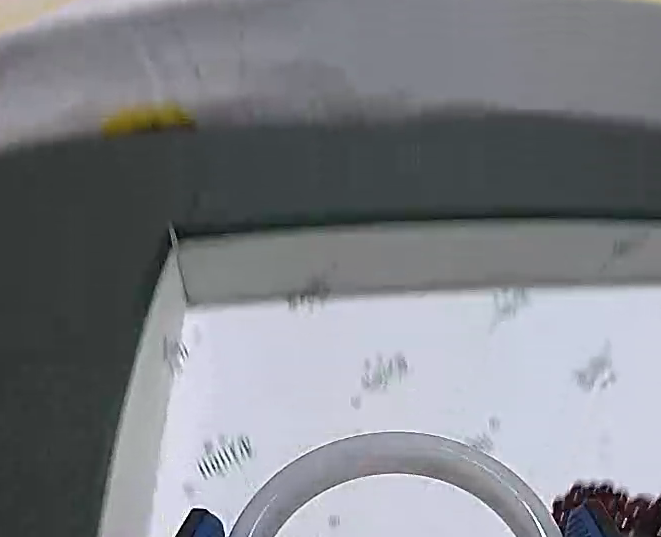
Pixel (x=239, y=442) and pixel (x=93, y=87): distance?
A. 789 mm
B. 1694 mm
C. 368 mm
C. 368 mm
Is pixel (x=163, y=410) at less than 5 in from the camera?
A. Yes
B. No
B. No
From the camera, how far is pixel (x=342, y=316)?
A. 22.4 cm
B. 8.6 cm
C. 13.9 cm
A. 22.4 cm
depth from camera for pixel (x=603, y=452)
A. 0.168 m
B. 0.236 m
A. 0.168 m
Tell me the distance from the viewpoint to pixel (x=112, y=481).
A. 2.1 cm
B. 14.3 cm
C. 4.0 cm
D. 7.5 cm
B. 14.3 cm
